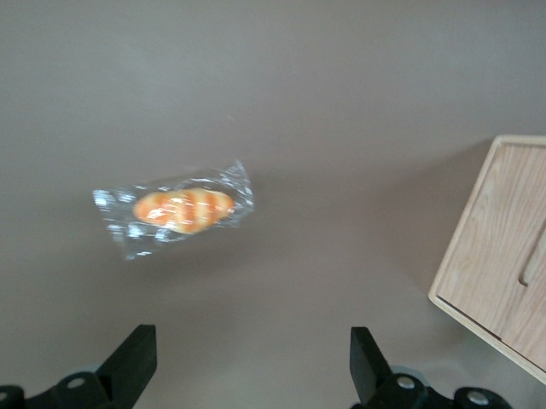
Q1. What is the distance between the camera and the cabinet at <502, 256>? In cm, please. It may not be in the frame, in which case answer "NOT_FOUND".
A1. 53.5

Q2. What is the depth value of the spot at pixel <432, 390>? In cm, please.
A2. 10.3

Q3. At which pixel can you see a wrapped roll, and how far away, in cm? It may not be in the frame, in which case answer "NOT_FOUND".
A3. <175, 211>, 46.2 centimeters

